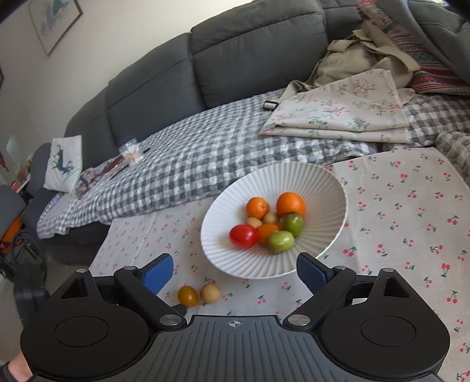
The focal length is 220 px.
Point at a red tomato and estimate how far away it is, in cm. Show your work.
Location: (243, 236)
Opposite edges: (229, 236), (258, 236)
Size in pixels = 258 - 229 = 29 px
True size: about 3.9 cm
Distance from the camera = focal length * true size / size in pixels = 220 * 3.9 / 29 = 29.6 cm
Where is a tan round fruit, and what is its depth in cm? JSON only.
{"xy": [210, 292], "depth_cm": 26.8}
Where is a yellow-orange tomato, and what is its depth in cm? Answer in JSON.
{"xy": [188, 295], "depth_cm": 27.7}
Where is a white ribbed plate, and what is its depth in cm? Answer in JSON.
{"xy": [223, 252], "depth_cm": 29.8}
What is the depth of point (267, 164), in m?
0.410
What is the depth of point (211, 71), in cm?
79.1
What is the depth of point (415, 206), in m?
0.228
